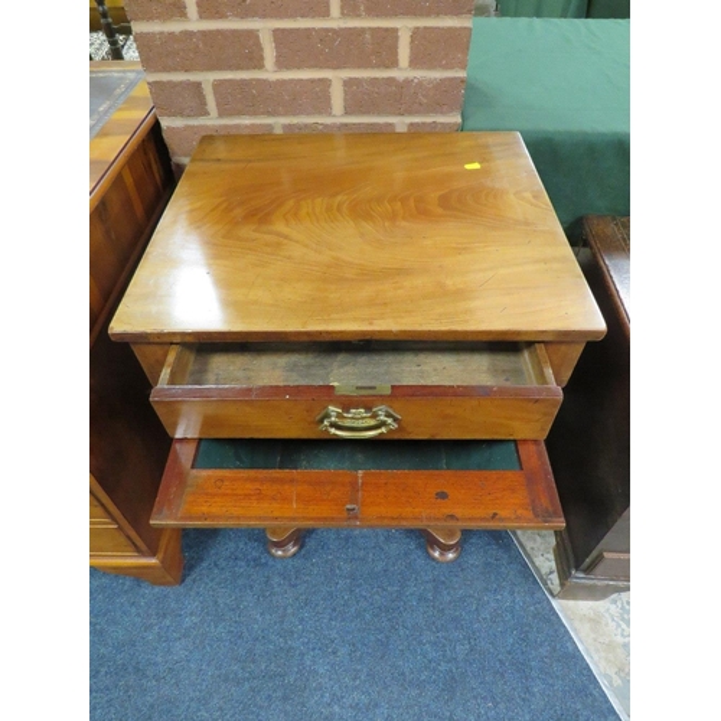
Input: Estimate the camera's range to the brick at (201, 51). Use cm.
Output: 100.4 centimetres
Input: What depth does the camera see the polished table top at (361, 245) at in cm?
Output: 87.4 centimetres
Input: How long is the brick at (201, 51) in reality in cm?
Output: 18.7 centimetres
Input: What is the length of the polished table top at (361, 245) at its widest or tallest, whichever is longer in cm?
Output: 54.7 centimetres
